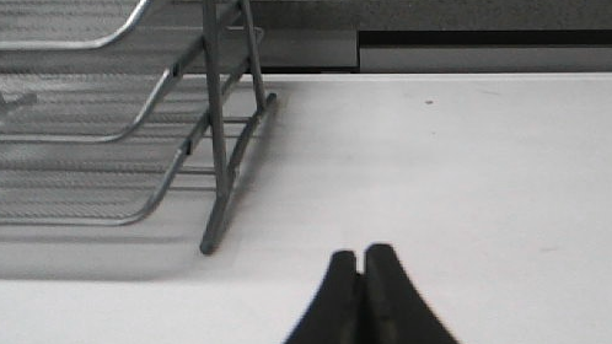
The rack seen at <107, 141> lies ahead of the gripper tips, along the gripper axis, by 250 mm.
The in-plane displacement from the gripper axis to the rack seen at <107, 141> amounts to 158 mm left and 69 mm down.
